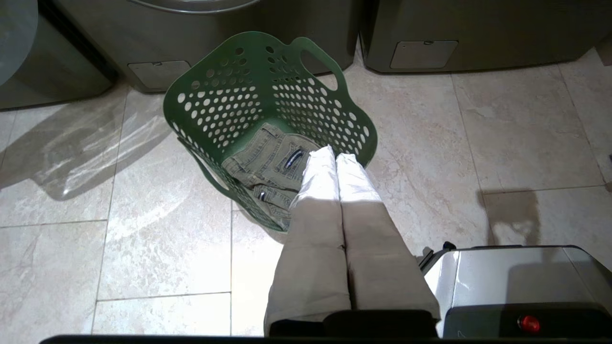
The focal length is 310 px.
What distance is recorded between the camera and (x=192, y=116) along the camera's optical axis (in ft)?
2.21

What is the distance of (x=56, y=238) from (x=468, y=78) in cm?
122.9

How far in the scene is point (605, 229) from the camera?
0.77 metres

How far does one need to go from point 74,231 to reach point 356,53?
941 mm

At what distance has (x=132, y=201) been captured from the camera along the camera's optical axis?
0.83 meters

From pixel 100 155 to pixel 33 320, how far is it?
17.02 inches

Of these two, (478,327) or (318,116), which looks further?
(318,116)

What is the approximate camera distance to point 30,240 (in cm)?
80.8

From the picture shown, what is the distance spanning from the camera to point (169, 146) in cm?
88.1

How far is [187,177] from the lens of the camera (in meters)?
0.85

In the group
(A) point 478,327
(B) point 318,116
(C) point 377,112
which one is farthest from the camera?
(C) point 377,112

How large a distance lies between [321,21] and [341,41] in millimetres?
92

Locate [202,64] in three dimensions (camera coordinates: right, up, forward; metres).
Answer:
(-0.200, 0.214, 0.606)

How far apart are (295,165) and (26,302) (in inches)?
29.02

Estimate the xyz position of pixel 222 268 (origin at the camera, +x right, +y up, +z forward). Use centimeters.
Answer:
(-20.4, -23.4, 76.8)

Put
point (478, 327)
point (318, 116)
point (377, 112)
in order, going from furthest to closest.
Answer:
point (377, 112) > point (318, 116) > point (478, 327)

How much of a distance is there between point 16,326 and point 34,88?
2.000 ft

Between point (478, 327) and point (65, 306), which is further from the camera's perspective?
point (65, 306)

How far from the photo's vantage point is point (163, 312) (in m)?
0.74

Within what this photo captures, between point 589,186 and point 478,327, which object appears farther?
point 589,186

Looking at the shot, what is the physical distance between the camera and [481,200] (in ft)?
2.65

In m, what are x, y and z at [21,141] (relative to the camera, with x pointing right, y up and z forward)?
(-0.823, 0.094, 0.901)

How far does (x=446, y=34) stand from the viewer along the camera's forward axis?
778 millimetres
